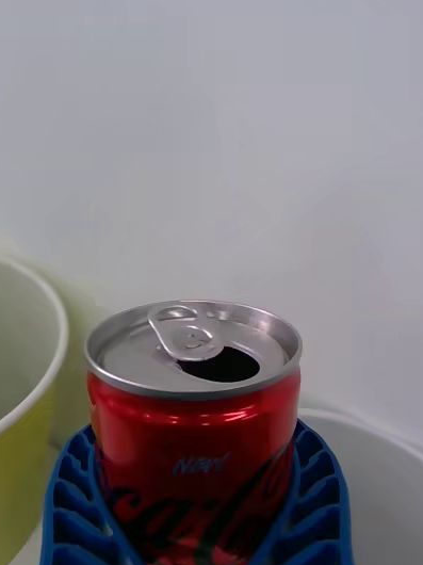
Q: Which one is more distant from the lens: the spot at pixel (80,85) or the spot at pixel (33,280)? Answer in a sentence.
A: The spot at pixel (33,280) is deeper.
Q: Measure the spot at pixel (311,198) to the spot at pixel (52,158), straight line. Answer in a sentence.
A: The distance is about 18.6 centimeters.
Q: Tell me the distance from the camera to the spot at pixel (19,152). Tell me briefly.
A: Close to 31.0 centimeters.
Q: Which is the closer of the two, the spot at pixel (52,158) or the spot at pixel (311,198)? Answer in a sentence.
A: Pretty sure it's the spot at pixel (311,198).
